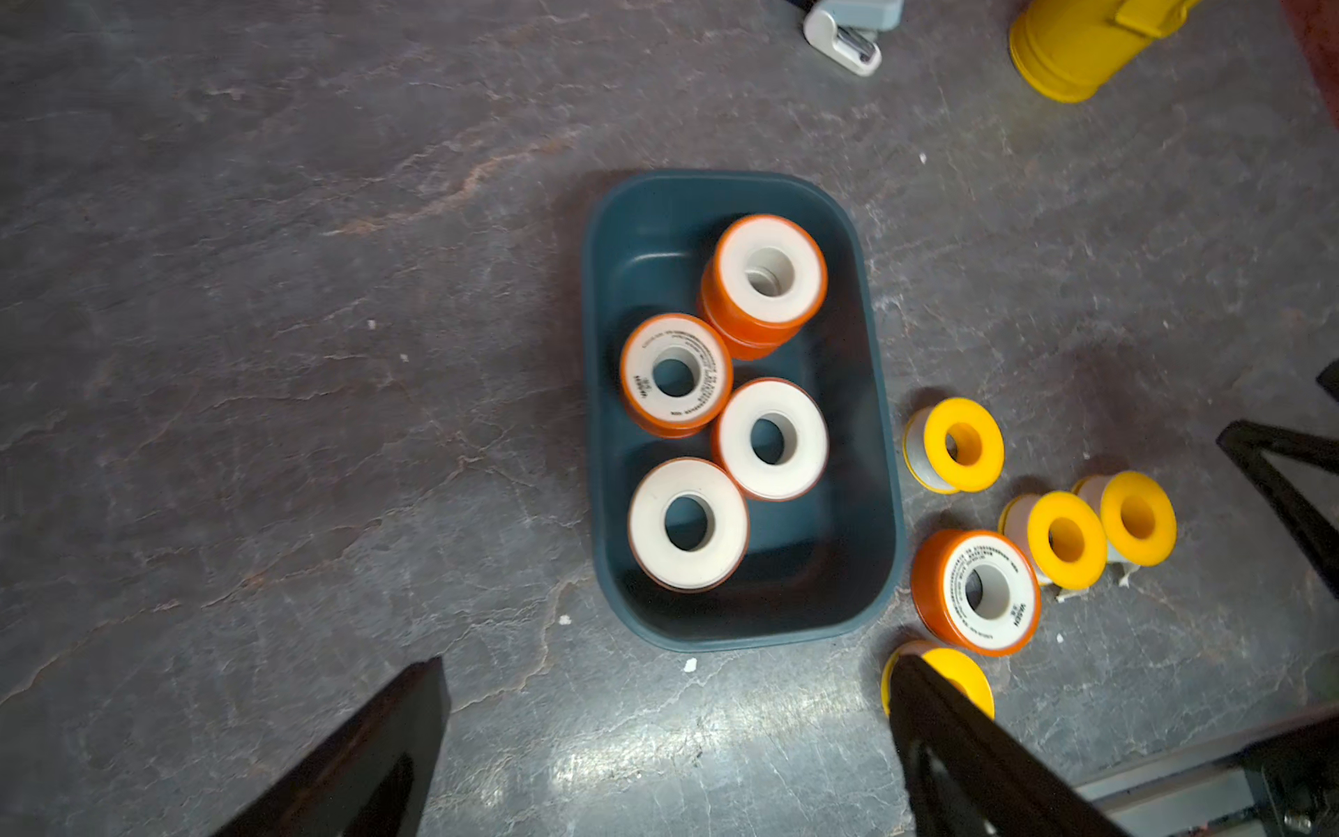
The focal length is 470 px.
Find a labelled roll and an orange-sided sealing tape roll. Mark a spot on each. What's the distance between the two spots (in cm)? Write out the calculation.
Labelled roll: at (690, 570), depth ≈ 26.5 cm
Orange-sided sealing tape roll: at (992, 629), depth ≈ 28.9 cm
Difference in the image plane ≈ 19.1 cm
Depth difference = 28.9 - 26.5 = 2.4 cm
Distance = √(difference in the image plane² + depth difference²) = √(19.1² + 2.4²) = 19.3 cm
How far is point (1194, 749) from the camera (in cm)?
31.6
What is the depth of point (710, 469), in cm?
27.9
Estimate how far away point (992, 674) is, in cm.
30.8
